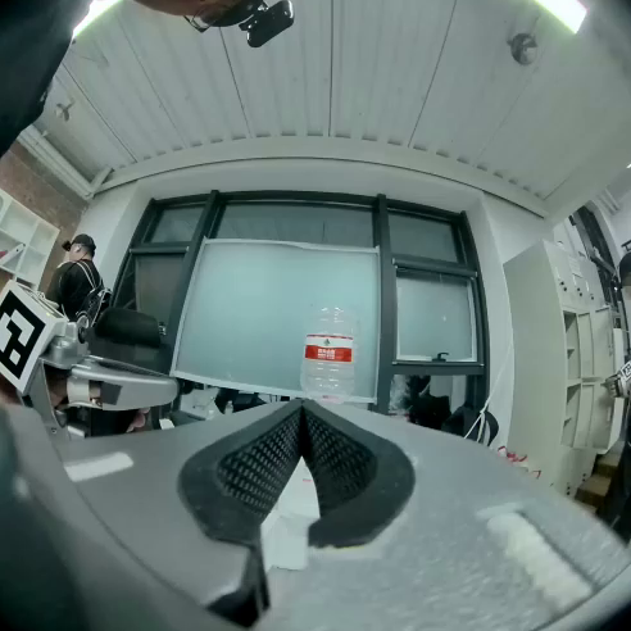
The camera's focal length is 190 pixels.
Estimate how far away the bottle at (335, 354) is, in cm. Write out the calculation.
Physical size ≈ 19.8 cm
Opposite edges: (305, 353), (355, 356)
Apparent size = √((355 - 305)² + (356 - 353)²) = 50 px
Depth = focal length · physical size / apparent size = 190 · 19.8 / 50 = 75.2 cm
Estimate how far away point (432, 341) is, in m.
1.315
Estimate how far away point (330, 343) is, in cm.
73.2
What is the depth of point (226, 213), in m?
1.808
